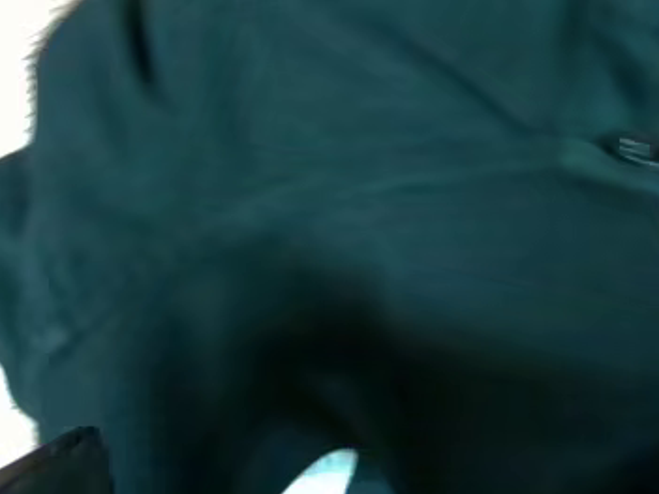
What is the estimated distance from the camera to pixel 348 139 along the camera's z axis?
109mm

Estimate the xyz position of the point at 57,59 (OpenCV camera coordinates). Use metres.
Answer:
(-0.050, -0.035, 0.120)

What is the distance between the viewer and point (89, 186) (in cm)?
12.2

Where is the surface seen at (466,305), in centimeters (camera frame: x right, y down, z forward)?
(2.3, 1.0, 10.2)

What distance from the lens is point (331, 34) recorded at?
10.8 cm

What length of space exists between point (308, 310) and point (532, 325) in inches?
1.61

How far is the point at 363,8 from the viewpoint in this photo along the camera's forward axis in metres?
0.108

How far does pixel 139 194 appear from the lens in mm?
120

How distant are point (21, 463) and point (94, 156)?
58mm

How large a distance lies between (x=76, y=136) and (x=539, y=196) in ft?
0.284

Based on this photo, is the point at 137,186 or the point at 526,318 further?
the point at 137,186

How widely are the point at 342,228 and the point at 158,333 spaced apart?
1.72 inches

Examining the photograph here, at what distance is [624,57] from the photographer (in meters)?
0.105

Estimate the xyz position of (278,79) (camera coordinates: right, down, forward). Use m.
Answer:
(-0.009, -0.030, 0.110)

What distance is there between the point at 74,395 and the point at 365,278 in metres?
0.066

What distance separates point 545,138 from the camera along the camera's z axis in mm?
103

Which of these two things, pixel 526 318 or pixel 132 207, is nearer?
pixel 526 318

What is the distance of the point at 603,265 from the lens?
0.321ft

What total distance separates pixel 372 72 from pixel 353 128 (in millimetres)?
11

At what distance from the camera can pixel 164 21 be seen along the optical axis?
113 millimetres
